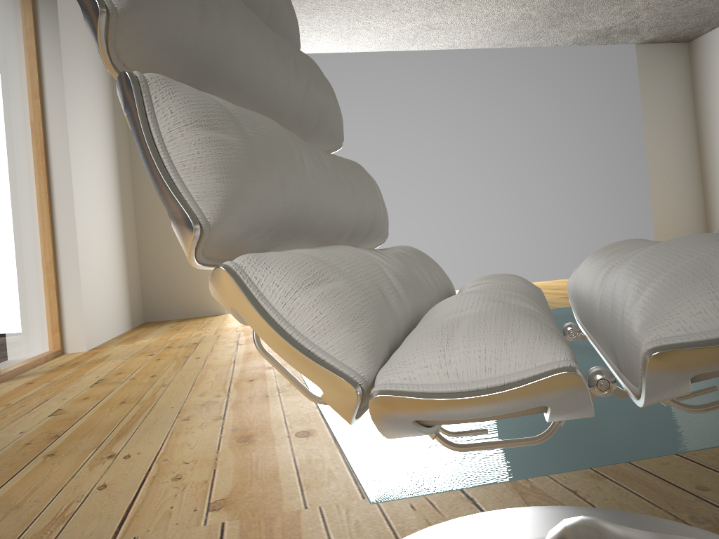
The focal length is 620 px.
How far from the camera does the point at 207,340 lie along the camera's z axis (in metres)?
3.67

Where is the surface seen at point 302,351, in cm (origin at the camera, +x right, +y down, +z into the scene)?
(-3, 6, 37)

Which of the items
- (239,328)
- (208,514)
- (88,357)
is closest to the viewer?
(208,514)

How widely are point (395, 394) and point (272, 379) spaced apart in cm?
186

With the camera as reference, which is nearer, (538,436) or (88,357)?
(538,436)

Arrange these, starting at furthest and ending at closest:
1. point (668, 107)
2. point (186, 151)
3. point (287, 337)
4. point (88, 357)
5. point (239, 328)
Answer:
point (668, 107)
point (239, 328)
point (88, 357)
point (186, 151)
point (287, 337)

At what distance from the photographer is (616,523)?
705 millimetres

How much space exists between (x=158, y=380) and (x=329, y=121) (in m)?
1.80

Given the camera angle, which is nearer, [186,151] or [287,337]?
[287,337]

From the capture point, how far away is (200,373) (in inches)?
95.6

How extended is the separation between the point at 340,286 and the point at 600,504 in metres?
0.69

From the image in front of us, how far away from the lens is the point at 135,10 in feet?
1.40

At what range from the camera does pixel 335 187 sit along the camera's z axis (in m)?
0.63

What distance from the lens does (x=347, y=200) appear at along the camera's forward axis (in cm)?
67

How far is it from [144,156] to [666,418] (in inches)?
48.5

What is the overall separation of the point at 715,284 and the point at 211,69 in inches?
16.6

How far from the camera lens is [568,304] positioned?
379 cm

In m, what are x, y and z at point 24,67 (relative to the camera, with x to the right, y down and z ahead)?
(-1.86, -1.02, 3.45)

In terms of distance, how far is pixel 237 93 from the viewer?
61cm

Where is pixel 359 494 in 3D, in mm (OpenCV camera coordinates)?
(1, 399, 1018)

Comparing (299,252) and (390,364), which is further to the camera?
(299,252)

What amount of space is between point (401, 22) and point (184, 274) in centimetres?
302

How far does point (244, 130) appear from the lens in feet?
1.50
